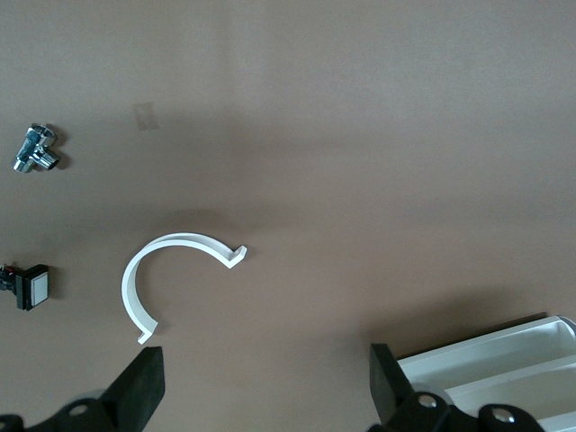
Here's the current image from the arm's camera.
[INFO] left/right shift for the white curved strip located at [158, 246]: 15 centimeters to the left
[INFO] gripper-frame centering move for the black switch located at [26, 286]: 32 centimeters to the left and 4 centimeters down
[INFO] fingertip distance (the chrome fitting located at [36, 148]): 38 centimeters
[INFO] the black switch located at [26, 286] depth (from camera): 43 centimeters
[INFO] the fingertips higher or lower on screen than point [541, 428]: higher
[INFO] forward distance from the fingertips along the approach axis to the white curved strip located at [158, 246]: 26 centimeters
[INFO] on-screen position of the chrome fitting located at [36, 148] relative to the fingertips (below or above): above
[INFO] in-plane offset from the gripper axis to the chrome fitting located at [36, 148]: 27 centimeters to the left and 12 centimeters up
